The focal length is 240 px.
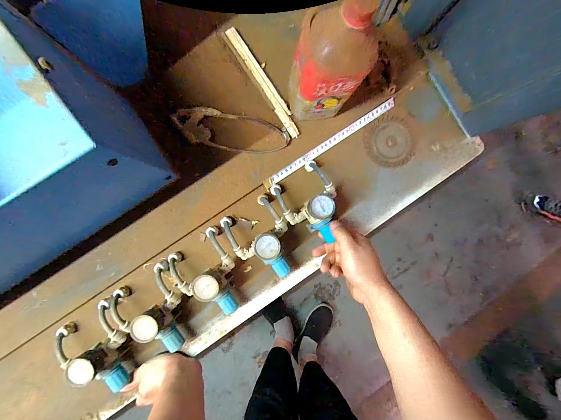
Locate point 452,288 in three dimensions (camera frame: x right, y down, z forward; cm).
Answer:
(75.6, 34.5, 105.3)

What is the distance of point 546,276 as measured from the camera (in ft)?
3.37

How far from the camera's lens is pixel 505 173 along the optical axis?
993mm

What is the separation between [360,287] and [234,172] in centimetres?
28.6

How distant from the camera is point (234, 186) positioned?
0.44 m

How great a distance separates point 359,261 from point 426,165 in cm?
25.7

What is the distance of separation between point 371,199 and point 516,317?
1209mm

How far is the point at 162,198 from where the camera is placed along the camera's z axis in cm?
42.1

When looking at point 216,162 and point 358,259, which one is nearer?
point 358,259

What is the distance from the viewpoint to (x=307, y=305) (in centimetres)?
101.1

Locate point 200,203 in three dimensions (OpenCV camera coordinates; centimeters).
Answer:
(-14.5, -1.2, 43.2)

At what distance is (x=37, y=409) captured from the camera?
41.0cm

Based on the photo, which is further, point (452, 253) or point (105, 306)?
point (452, 253)

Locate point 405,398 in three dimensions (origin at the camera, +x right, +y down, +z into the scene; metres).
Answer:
(0.156, 0.235, 0.297)

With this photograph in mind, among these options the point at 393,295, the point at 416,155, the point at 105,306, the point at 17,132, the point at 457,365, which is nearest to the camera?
the point at 17,132

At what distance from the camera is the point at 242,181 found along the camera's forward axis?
442 millimetres

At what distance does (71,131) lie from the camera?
0.20 metres

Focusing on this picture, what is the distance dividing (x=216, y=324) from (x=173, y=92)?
1.367ft

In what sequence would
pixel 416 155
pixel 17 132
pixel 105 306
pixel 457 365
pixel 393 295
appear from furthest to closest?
1. pixel 457 365
2. pixel 416 155
3. pixel 105 306
4. pixel 393 295
5. pixel 17 132

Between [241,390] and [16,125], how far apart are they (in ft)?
3.70

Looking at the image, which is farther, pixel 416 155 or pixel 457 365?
pixel 457 365

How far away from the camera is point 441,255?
3.405 ft

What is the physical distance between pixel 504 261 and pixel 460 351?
0.43 m
